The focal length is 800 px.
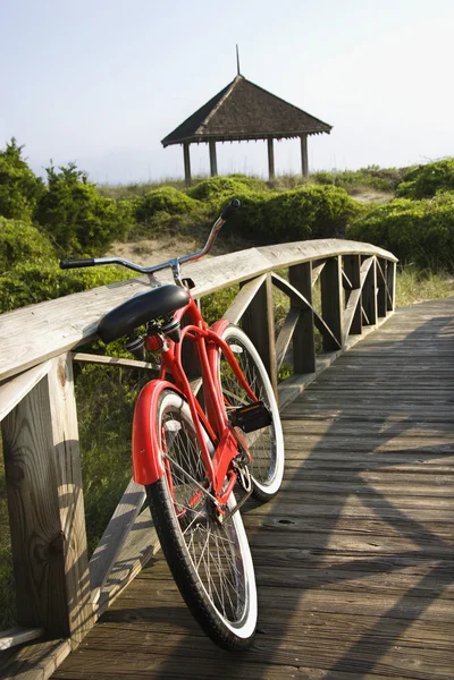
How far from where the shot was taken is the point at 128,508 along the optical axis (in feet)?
8.24

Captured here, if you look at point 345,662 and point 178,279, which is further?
point 178,279

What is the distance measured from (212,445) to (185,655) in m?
0.62

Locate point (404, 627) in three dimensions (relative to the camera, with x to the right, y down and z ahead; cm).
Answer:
(48, 78, 218)

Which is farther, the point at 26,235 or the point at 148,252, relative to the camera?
the point at 148,252

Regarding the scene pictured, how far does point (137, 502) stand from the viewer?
254 centimetres

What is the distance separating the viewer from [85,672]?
2041mm

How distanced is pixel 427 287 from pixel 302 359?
255 inches

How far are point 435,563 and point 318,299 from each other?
693 cm

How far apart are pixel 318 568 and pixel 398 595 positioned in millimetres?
306

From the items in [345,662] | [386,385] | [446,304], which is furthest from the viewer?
[446,304]

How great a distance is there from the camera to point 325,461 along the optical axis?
365 cm

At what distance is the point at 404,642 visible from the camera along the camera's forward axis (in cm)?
211

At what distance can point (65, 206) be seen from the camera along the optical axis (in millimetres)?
14055

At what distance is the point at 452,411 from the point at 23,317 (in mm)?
3061

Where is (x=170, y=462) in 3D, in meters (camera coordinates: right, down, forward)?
(-0.15, 0.33, 2.14)

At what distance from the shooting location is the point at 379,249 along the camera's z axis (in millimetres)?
8117

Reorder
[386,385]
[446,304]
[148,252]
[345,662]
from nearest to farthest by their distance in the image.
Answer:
[345,662] → [386,385] → [446,304] → [148,252]

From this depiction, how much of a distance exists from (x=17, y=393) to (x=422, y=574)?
4.62 ft

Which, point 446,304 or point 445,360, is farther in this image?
point 446,304

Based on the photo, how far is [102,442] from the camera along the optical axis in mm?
5180

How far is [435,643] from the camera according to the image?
82.2 inches

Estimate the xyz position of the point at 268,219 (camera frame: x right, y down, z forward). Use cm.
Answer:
(97, -283, 1869)
